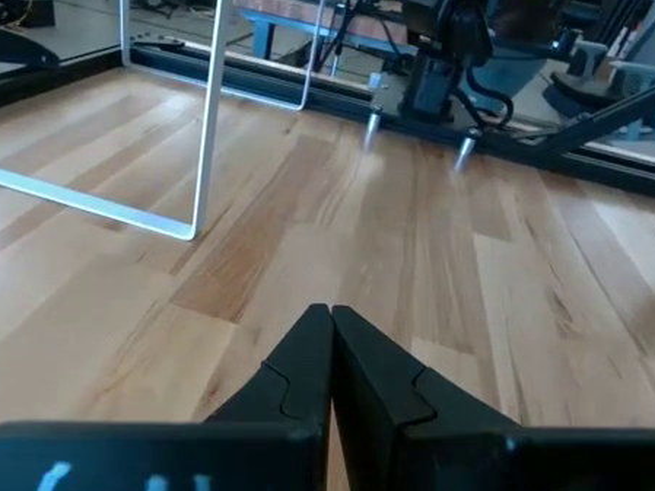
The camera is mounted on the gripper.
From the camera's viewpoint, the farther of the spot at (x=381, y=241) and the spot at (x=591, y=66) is the spot at (x=591, y=66).
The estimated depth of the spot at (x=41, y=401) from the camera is 7 in.
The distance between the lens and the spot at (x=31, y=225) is 10 in.
